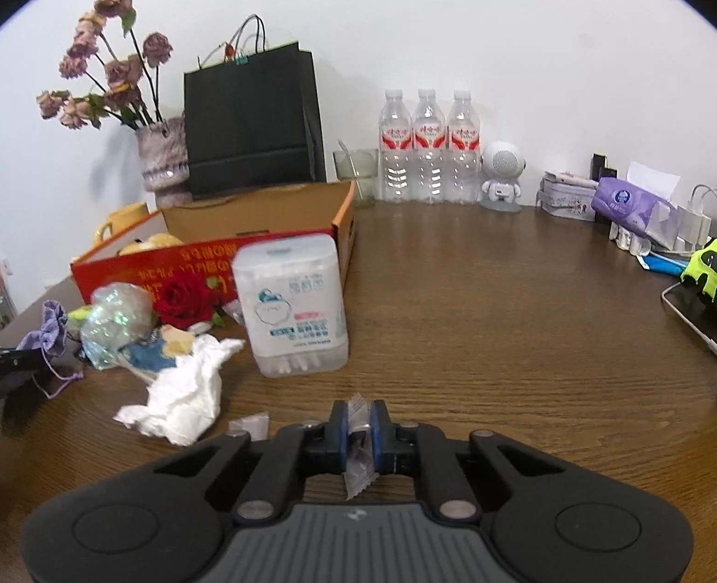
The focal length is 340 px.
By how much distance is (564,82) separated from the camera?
1.669 ft

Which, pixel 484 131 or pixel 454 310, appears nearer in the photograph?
pixel 454 310

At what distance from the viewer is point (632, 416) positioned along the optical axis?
0.527 ft

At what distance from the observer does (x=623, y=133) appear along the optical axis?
0.522 m

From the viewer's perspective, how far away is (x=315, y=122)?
591mm

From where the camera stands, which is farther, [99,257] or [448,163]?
[448,163]

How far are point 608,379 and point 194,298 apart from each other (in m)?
0.334

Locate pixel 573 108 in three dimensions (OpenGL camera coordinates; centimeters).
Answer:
(43.4, 38.9, -53.1)

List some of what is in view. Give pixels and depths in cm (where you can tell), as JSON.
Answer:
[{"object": "small clear sachet", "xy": [357, 452]}, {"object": "box", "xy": [210, 266], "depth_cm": 29.7}, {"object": "cotton-swab tub", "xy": [290, 308], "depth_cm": 20.3}]

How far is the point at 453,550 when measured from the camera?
0.040m

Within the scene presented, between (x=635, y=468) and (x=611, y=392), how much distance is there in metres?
0.065

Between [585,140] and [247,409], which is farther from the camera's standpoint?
[585,140]

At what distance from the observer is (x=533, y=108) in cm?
55.4

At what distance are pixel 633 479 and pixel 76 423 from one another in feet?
1.235

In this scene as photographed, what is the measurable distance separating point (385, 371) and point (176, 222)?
1.520 feet

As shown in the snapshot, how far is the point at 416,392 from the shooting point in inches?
8.11

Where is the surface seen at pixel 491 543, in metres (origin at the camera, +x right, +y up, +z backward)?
(0.022, -0.040, -0.042)

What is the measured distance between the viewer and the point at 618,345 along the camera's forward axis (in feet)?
0.741
